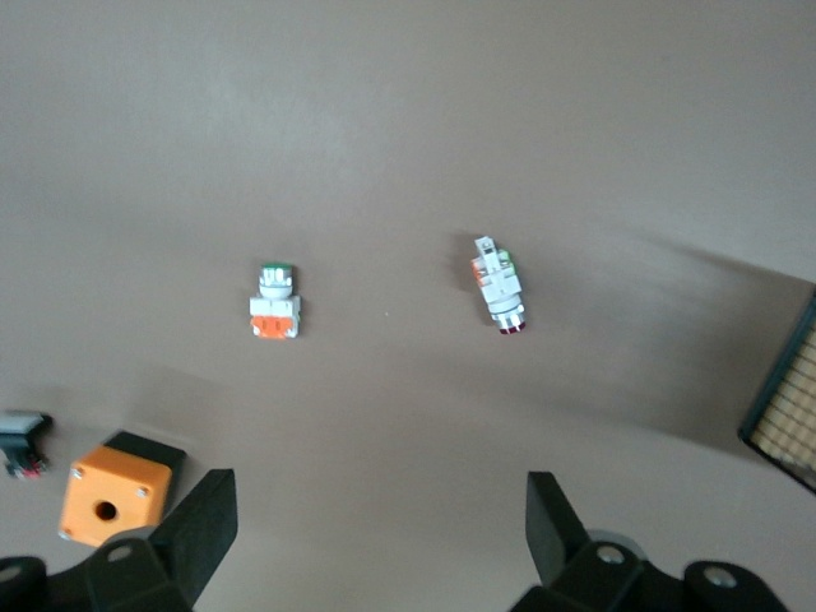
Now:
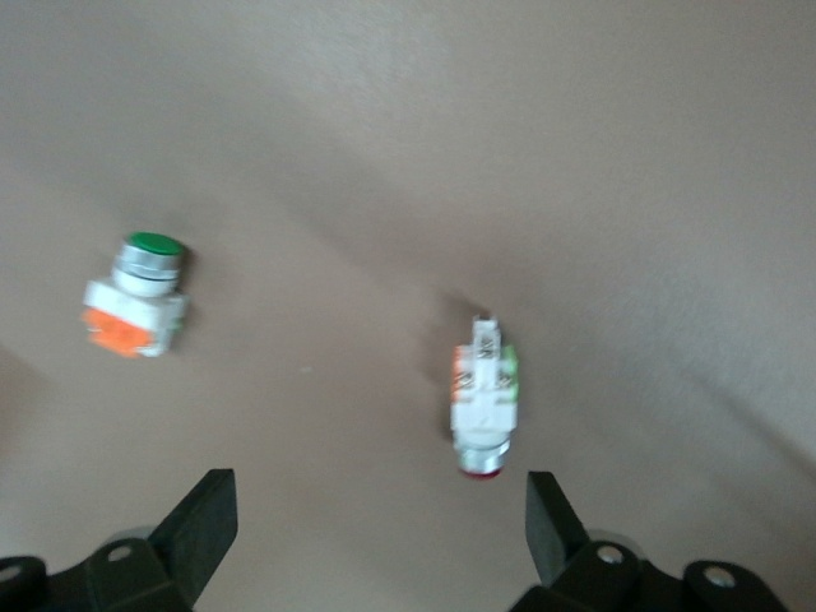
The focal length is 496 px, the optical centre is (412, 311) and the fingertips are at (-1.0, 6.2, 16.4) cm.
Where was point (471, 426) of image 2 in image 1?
[496, 297]
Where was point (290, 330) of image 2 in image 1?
[368, 293]
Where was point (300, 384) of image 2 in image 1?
[385, 325]
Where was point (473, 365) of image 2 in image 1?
[483, 262]
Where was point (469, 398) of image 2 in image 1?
[489, 281]
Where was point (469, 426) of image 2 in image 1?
[495, 298]
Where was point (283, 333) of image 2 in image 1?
[365, 296]
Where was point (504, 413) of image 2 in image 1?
[512, 282]
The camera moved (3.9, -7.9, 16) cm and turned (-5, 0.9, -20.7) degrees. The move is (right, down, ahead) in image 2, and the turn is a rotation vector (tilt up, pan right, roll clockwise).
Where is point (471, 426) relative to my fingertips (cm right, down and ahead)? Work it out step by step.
Same point in image 1: (496, 297)
Lens distortion: small
Corrected for the turn = (496, 297) rotated by (5, -0.9, 20.7) degrees = (496, 284)
Parallax in y = 284 - 426 = -142 px
Pixels from centre = 284 - 311 = -27 px
Depth = (focal length * move down - pixels from centre * move ahead) / parallax = (496 * (-7.9) - (-27) * 16) / (-142) = (-3918.4 - (-432)) / (-142) = -3486.4 / (-142) = 24.6 cm
Right of the camera = (x - centre x) * depth / focal length = (471 - 412) * 24.6 / 496 = 2.9 cm
Down from the camera = (y - centre y) * depth / focal length = (426 - 311) * 24.6 / 496 = 5.7 cm
Offset = (right, down, depth) - fingertips = (2.9, 5.7, 24.6) - (-1.0, 6.2, 16.4) = (3.9, -0.5, 8.2) cm
Between the fingers? no
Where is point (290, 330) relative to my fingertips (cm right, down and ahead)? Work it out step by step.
Same point in image 1: (368, 293)
Lens distortion: small
Corrected for the turn = (368, 293) rotated by (5, -0.9, 20.7) degrees = (377, 234)
Parallax in y = 234 - 330 = -96 px
Pixels from centre = 234 - 311 = -77 px
Depth = (focal length * move down - pixels from centre * move ahead) / parallax = (496 * (-7.9) - (-77) * 16) / (-96) = (-3918.4 - (-1232)) / (-96) = -2686.4 / (-96) = 28.0 cm
Right of the camera = (x - centre x) * depth / focal length = (290 - 412) * 28.0 / 496 = -6.9 cm
Down from the camera = (y - centre y) * depth / focal length = (330 - 311) * 28.0 / 496 = 1.1 cm
Offset = (right, down, depth) - fingertips = (-6.9, 1.1, 28.0) - (-1.0, 6.2, 16.4) = (-5.9, -5.1, 11.6) cm
Between the fingers? no
